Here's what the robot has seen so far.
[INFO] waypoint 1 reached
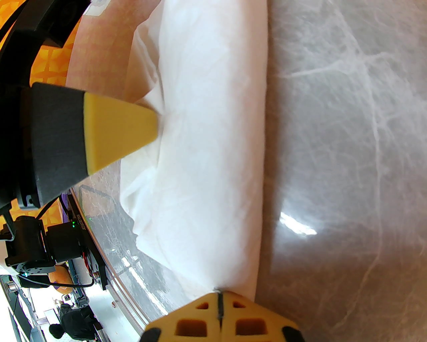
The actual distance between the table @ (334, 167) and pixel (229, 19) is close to 5.9 centimeters.
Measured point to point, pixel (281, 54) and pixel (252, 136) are 3.0 centimeters apart.
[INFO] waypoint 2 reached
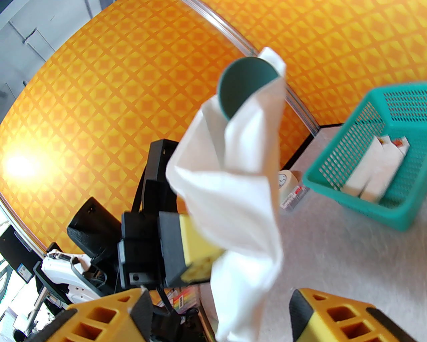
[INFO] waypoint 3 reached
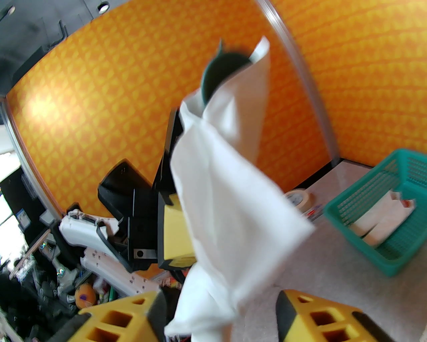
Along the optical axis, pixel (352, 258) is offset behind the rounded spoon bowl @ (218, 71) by 32.8 centimeters.
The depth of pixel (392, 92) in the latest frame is 42.6 centimeters.
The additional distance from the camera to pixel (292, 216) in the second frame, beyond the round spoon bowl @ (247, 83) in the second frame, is 41.4 centimeters.
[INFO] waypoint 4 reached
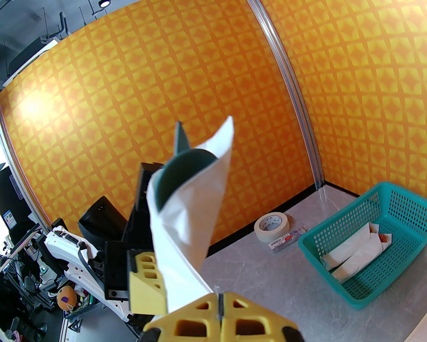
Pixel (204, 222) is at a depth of 12.2 centimeters.
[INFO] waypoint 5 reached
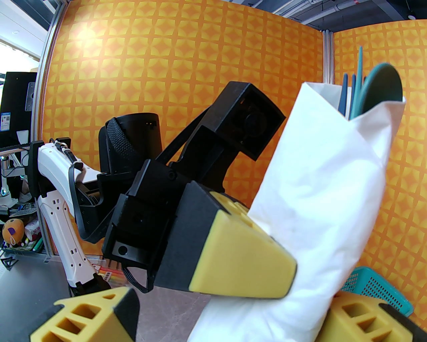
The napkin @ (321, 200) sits 7.2 centimeters from the camera.
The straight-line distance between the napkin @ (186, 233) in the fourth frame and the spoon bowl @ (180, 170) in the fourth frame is 3.3 centimeters.
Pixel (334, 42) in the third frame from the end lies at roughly 51.0 centimeters from the camera.
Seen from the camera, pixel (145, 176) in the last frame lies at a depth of 12.0 centimeters.
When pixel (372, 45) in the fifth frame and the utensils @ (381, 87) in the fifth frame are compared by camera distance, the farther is pixel (372, 45) in the fifth frame.
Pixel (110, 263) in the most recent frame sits 65.5 centimeters from the camera.
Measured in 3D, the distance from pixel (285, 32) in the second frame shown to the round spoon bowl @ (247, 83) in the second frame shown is 59.3 centimeters.
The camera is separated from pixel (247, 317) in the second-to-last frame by 6.8 centimeters.
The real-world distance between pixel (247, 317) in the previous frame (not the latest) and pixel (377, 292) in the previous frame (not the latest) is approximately 38.3 centimeters.
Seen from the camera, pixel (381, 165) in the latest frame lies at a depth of 6.1 centimeters.
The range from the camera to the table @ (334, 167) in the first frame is 5.8 centimeters.
